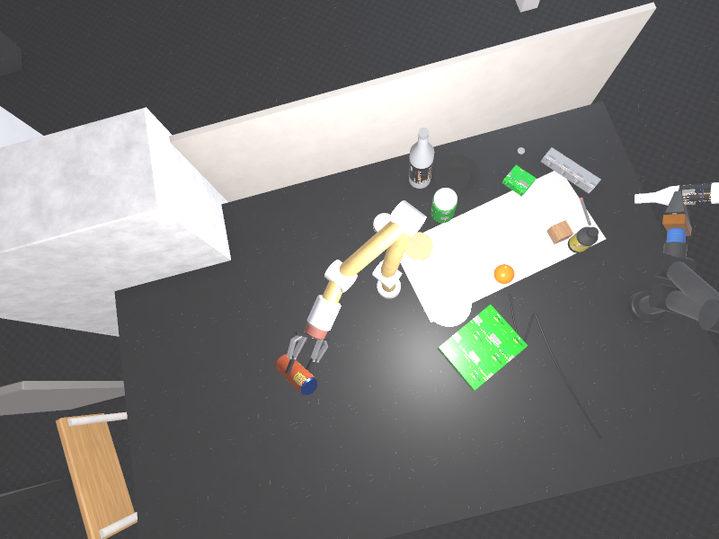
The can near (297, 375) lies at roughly 1.14 m from the camera.
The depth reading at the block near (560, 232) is 1.41 m.
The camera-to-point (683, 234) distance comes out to 1.28 m.
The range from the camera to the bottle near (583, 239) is 1.35 m.
